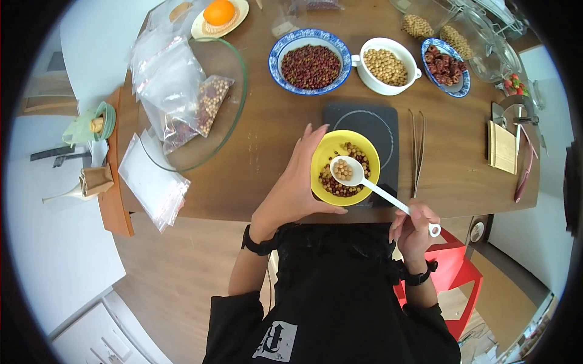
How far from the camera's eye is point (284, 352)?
187 mm

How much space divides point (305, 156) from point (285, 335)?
0.267m

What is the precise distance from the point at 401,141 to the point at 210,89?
393 mm

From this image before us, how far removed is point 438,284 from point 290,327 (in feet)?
3.170

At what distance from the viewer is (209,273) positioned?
121.5 centimetres

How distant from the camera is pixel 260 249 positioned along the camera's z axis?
0.305 meters

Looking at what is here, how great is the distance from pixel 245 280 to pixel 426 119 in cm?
49.2

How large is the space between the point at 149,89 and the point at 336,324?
2.169ft

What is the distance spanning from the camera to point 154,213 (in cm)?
36.7

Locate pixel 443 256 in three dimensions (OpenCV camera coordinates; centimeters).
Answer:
(70.2, 31.8, 63.5)

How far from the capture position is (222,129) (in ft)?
1.117

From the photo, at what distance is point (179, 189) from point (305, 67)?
362mm

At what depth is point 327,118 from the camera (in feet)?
1.068

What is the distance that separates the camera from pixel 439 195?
1.014 feet

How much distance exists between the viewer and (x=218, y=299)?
0.314 meters

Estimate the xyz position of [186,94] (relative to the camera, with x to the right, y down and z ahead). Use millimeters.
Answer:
(-214, -187, 289)

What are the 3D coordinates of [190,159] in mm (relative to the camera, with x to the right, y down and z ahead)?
(-222, -63, 352)

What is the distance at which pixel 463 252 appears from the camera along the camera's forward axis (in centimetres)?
62.9
